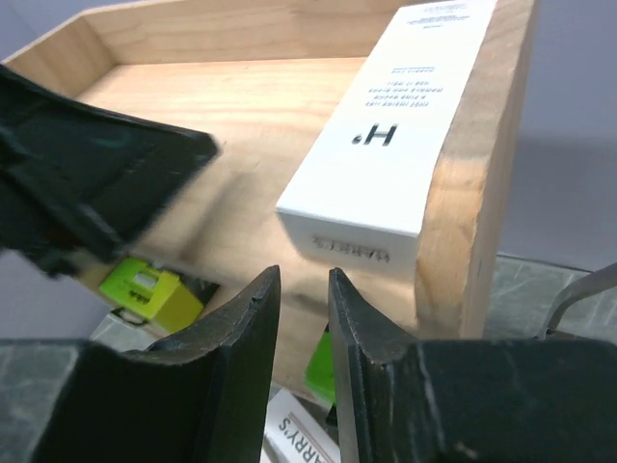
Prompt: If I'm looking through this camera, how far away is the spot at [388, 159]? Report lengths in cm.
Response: 14.4

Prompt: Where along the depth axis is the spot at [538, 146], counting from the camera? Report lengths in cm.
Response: 45.3

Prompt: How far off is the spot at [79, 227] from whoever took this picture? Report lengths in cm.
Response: 14.7

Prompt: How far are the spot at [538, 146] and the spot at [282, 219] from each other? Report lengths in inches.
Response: 16.7

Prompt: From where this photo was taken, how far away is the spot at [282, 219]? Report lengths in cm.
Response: 15.1

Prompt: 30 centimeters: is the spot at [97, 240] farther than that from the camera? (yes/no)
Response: No.

